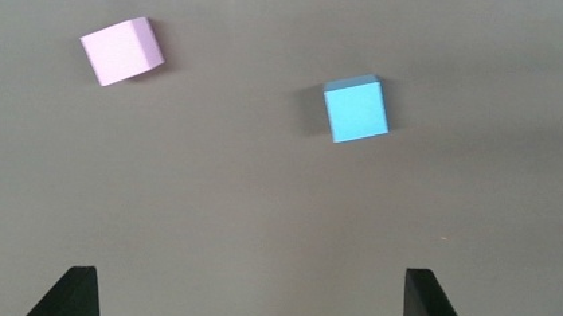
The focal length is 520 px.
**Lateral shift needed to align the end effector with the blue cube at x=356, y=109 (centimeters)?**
right by 9.1 centimeters

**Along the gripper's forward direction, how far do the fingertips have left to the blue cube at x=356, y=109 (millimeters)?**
about 423 millimeters

